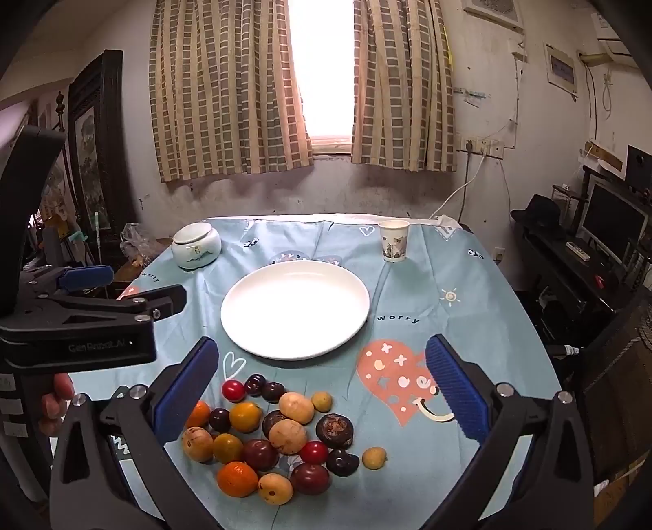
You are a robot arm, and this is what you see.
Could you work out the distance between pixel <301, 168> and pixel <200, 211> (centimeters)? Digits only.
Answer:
65.5
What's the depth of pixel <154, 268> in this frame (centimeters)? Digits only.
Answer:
56.5
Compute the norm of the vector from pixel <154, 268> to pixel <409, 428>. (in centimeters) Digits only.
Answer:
67.2
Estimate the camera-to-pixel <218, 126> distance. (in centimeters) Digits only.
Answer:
103.0
